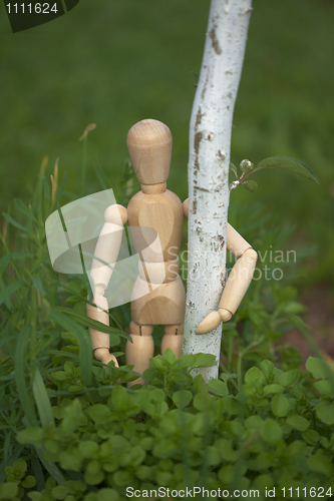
Estimate the distance from the camera to the wooden artist mannequin.
=> 488 millimetres
Tell me the width of the wooden artist mannequin in the real world.
=> 116 millimetres
